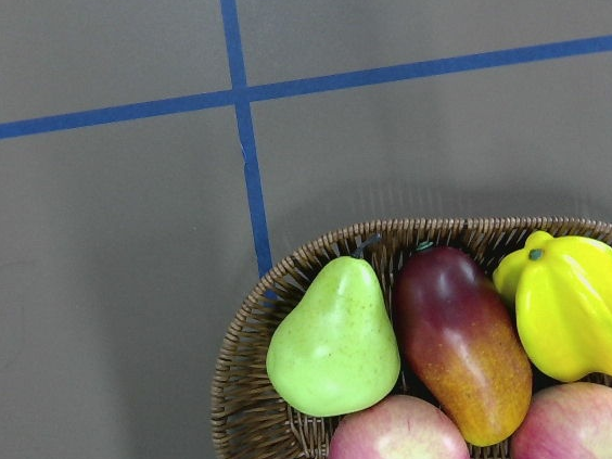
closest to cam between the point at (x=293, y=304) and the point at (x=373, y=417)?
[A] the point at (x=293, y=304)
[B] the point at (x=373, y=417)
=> B
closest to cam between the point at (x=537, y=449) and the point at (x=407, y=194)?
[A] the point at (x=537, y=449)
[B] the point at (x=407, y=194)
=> A
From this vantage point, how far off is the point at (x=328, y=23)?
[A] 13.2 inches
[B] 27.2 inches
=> A
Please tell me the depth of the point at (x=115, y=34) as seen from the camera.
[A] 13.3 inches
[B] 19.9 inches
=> A
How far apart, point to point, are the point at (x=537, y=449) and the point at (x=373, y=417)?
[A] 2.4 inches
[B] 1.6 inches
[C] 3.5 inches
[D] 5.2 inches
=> C
